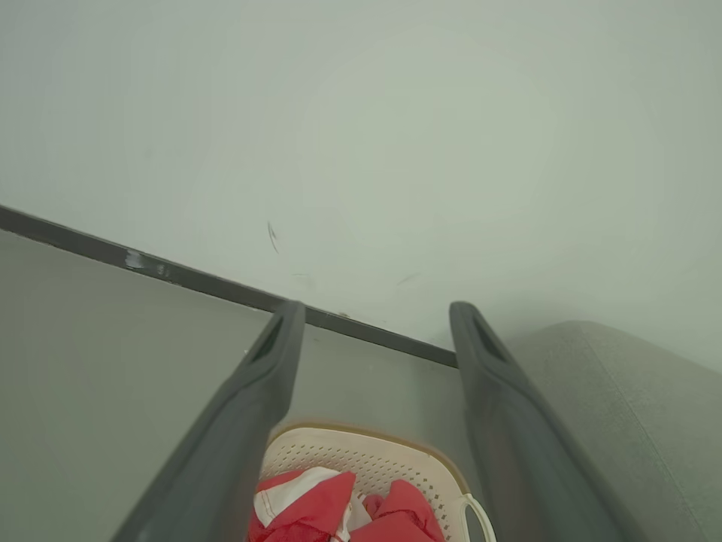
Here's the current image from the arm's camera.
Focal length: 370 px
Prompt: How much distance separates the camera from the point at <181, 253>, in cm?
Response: Its depth is about 64.8 centimeters.

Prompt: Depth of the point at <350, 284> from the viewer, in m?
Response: It's about 0.704 meters away.

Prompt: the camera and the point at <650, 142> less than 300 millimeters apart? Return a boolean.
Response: false

